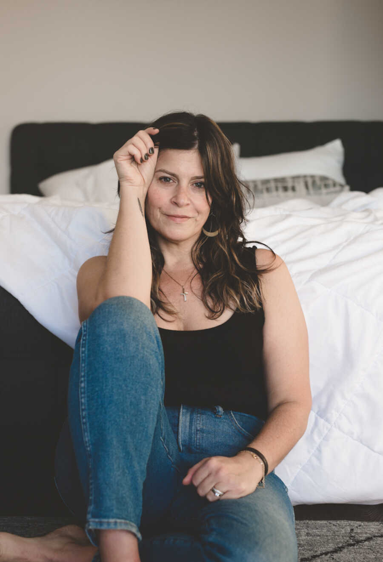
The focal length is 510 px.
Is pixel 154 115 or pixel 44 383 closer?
pixel 44 383

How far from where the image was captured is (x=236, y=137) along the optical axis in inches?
123

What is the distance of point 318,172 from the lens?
284 cm

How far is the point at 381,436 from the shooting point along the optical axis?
1226 millimetres

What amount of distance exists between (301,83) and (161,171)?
7.85 ft

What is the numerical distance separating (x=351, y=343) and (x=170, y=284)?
1.54 ft

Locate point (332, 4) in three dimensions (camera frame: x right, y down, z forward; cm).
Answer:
(88, -172, 320)

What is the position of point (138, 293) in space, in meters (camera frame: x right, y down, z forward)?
(-0.11, 0.03, 1.07)

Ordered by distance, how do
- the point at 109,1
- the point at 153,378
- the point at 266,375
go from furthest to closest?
the point at 109,1 > the point at 266,375 > the point at 153,378

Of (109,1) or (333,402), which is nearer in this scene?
(333,402)

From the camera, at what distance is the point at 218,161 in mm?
1280

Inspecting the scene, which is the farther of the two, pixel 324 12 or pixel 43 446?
pixel 324 12

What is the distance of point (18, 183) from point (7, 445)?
211 cm

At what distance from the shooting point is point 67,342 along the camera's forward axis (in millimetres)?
1301

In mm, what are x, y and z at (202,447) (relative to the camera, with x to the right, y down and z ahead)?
(22, 343, 1060)

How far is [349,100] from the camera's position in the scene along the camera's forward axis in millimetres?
3352

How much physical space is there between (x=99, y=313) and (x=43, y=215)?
2.13 ft

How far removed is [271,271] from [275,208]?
604mm

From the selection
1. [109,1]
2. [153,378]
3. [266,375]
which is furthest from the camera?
[109,1]

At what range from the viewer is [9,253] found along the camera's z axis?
1.36 meters

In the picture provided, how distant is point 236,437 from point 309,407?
173mm

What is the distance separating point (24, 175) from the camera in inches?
121

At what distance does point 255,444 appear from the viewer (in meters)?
1.00
